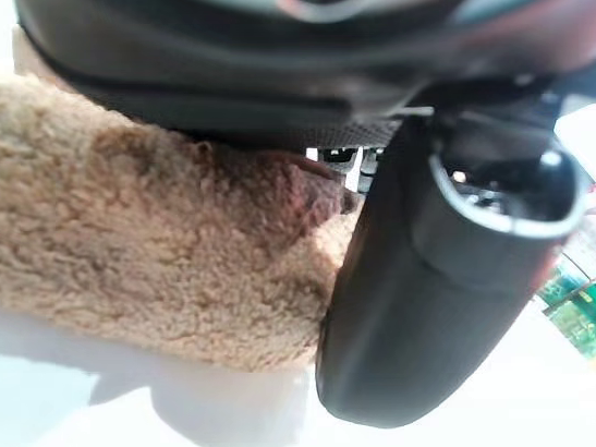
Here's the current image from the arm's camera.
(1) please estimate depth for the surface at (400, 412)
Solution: ~80 mm
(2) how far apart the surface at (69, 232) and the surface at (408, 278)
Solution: ~81 mm
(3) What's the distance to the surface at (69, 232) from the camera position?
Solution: ~85 mm
